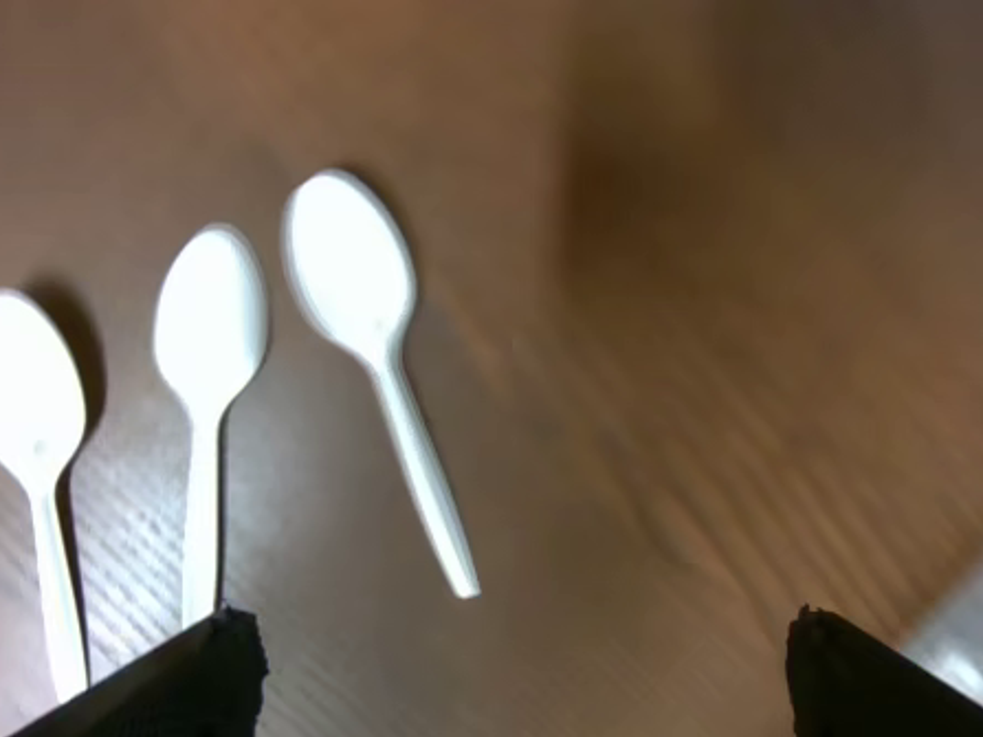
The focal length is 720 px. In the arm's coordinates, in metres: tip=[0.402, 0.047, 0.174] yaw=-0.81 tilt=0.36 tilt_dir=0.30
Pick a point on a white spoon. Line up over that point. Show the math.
White spoon: pixel (212, 309)
Going straight down, the gripper lands at: (436, 419)
Offset right in the picture ≈ -0.080 m
Offset up in the picture ≈ 0.042 m
Picture right, in the arm's axes = (cos(yaw), sin(yaw)) = (cos(-0.81), sin(-0.81)) = (0.689, -0.724)
Picture up, in the arm's axes = (-sin(yaw), cos(yaw)) = (0.724, 0.689)
Move = offset right × picture right + offset up × picture up = -0.080 × (0.689, -0.724) + 0.042 × (0.724, 0.689) = (-0.025, 0.087) m
Target = tip + move = (0.402, 0.047) + (-0.025, 0.087) = (0.377, 0.134) m
Distance to move = √((-0.025)² + 0.087²) = 0.091 m
Lined up already (within 0.02 m)? 0.091 ≥ 0.02, so no
